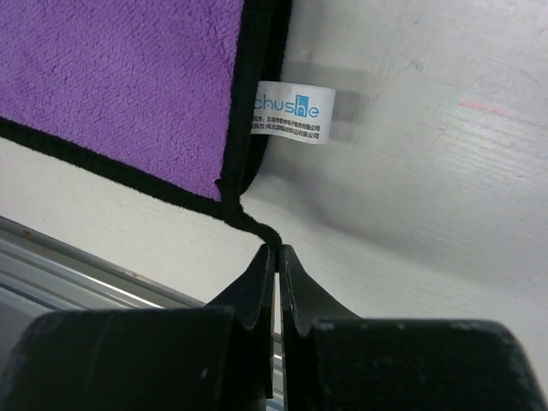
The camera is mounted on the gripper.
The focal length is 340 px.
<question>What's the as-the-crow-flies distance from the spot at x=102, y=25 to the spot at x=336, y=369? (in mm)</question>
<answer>roughly 153 mm</answer>
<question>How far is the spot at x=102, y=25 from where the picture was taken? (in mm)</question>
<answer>roughly 131 mm</answer>
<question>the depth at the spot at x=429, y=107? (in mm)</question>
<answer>roughly 130 mm</answer>
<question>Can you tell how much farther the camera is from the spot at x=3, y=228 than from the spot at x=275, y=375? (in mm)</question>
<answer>roughly 156 mm</answer>
